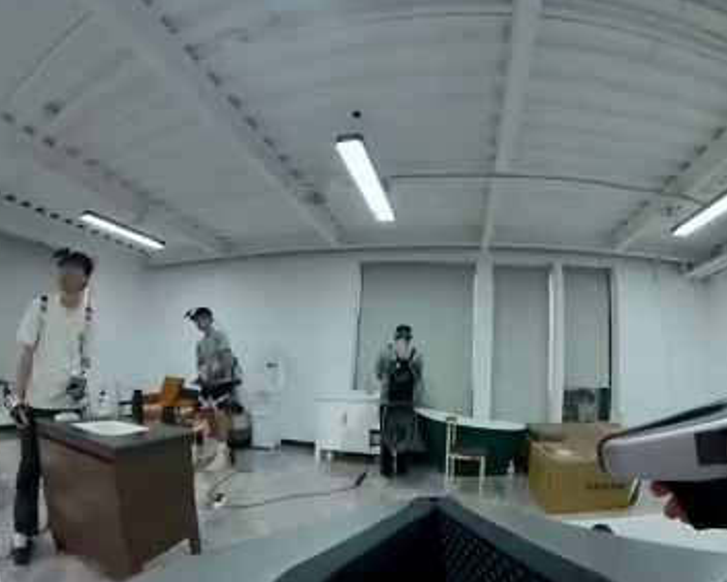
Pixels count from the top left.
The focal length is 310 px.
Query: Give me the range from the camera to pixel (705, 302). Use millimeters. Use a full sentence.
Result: Pixel (705, 302) appears at a camera distance of 2734 mm.
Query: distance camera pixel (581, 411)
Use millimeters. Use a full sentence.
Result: The z-distance from the camera to pixel (581, 411) is 3049 mm.
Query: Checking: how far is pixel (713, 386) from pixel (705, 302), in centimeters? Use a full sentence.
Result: From pixel (713, 386) to pixel (705, 302) it is 120.6 cm.
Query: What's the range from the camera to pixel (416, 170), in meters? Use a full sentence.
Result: From where the picture was taken, pixel (416, 170) is about 2.847 m away.
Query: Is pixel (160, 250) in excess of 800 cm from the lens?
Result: No
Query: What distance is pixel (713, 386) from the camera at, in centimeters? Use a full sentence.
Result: Seen from the camera, pixel (713, 386) lies at a depth of 241.4 cm.
